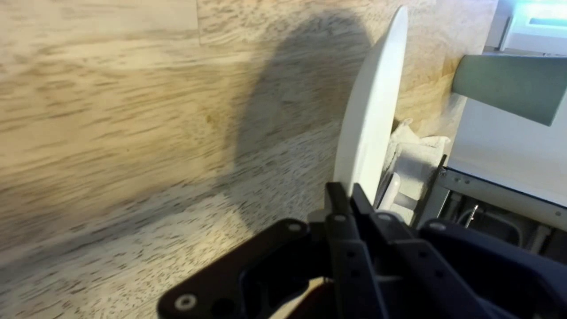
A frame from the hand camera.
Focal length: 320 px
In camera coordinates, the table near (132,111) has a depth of 13.5 cm.
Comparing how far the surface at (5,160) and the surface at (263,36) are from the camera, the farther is the surface at (263,36).
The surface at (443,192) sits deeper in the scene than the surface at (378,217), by 35.7 cm.
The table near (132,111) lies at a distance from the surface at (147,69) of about 1.8 cm.
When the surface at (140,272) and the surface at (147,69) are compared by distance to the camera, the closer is the surface at (147,69).
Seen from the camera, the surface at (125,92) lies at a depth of 13.0 cm.
